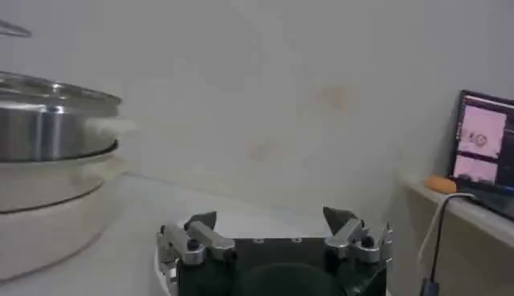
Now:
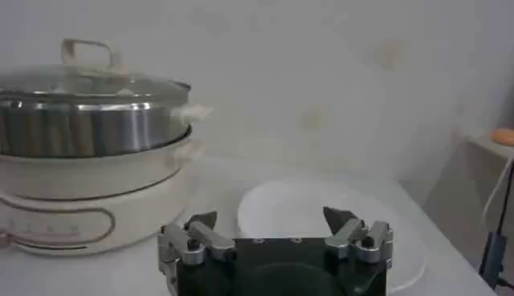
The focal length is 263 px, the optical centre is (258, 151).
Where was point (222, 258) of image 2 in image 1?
on the gripper
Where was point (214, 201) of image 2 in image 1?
[142, 227]
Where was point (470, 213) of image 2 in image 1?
[408, 258]
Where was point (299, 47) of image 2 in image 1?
[253, 79]
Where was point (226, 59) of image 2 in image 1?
[178, 83]
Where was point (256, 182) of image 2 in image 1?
[194, 212]
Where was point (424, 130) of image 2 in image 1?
[367, 172]
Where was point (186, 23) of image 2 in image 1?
[141, 42]
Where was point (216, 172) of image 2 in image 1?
[152, 198]
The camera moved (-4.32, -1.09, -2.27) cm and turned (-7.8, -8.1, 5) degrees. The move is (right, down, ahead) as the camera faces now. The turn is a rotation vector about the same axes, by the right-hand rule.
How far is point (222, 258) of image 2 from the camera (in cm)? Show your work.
Same point in image 1: it moves with the camera, so can't triangulate
Estimated depth ≈ 12.1 cm
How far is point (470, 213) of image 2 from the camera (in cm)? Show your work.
Same point in image 1: (408, 258)
Lens distortion: small
With the camera's turn undone = (408, 258) rotated by (7.8, 8.1, -5) degrees = (462, 211)
Shift in x = 462 − 470 = -8 px, too small to triangulate
Estimated depth ≈ 73.5 cm
